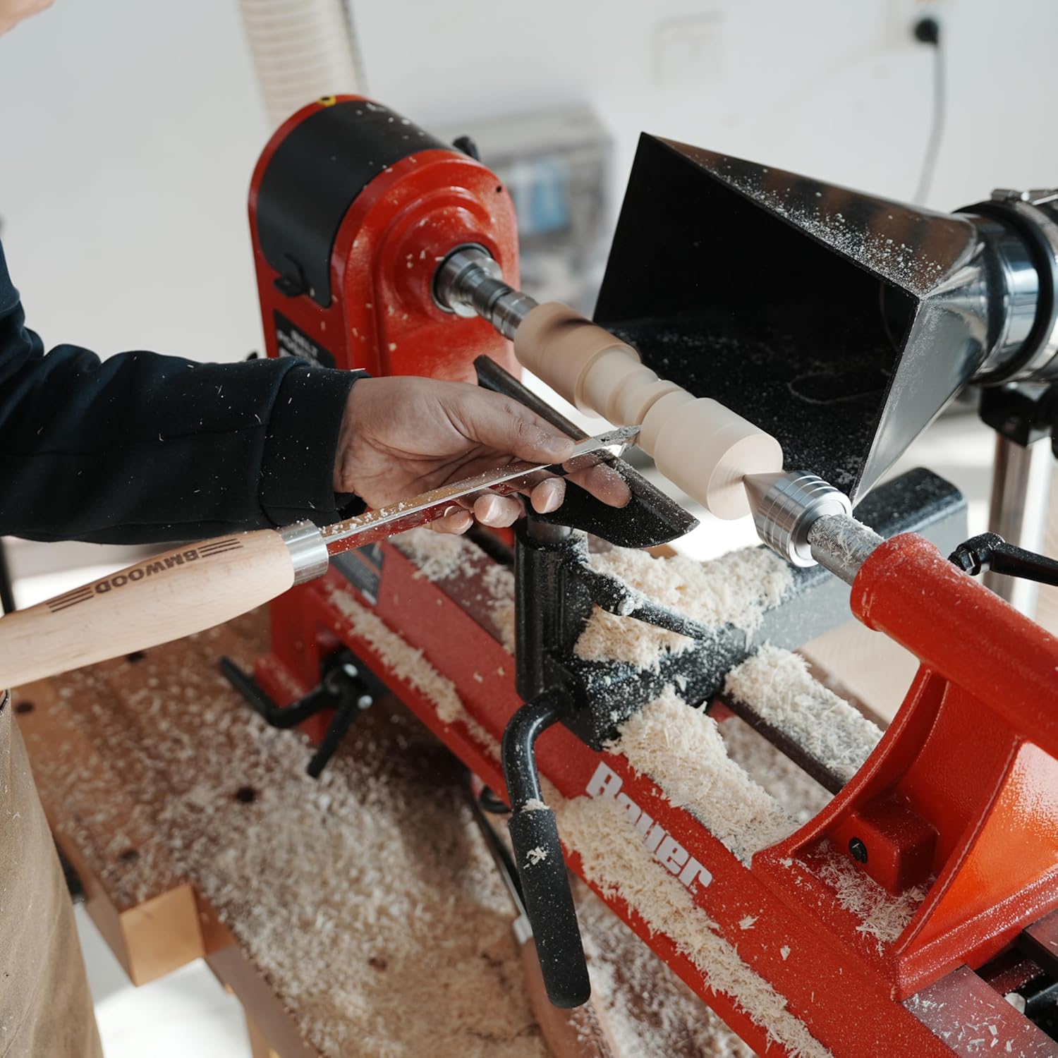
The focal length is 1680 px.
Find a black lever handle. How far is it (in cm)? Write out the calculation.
Location: (544, 856)
Opposite edges: (525, 704), (563, 1005)
Apparent span = sqrt((563 - 525)^2 + (1005 - 704)^2) = 303 px
True span ≈ 17.0 cm
Depth = focal length * true span / apparent span = 1680 * 17.0 / 303 = 94.3 cm
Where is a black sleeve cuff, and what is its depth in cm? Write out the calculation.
Location: (305, 448)
Opposite edges: (296, 520), (315, 368)
Apparent span = sqrt((315 - 296)^2 + (520 - 368)^2) = 153 px
True span ≈ 9.7 cm
Depth = focal length * true span / apparent span = 1680 * 9.7 / 153 = 106.5 cm
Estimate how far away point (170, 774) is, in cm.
128.5
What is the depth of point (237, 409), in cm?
106.4
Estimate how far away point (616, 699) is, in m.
1.02
